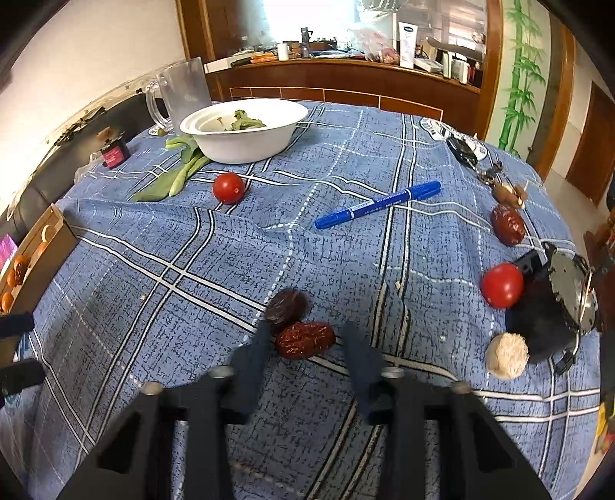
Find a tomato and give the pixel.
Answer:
[228,187]

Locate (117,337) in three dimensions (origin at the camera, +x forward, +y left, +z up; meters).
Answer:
(0.129, 0.138, -0.054)

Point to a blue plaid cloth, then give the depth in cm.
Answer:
(215, 265), 16.2 cm

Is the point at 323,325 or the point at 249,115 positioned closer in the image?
the point at 323,325

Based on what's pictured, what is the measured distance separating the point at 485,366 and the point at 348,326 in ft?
0.31

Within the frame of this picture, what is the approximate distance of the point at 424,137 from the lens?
0.27 metres

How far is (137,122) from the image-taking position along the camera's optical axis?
865 millimetres

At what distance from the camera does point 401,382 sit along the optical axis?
7.0 centimetres

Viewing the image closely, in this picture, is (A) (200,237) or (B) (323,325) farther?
(A) (200,237)

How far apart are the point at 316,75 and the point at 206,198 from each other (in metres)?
0.72

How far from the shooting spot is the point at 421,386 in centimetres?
6.8

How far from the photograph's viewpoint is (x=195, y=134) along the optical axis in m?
0.20

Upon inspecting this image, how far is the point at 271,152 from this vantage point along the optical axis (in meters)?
0.24

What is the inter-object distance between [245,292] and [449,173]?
0.796ft

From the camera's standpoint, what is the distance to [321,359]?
0.389 ft

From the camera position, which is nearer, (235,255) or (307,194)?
(235,255)

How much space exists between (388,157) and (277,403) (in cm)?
25.9

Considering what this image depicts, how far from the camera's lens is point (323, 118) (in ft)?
1.05

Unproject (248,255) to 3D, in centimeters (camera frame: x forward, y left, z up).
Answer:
(16.6, 4.0, 0.7)

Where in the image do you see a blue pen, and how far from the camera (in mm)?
(378, 205), 184 mm
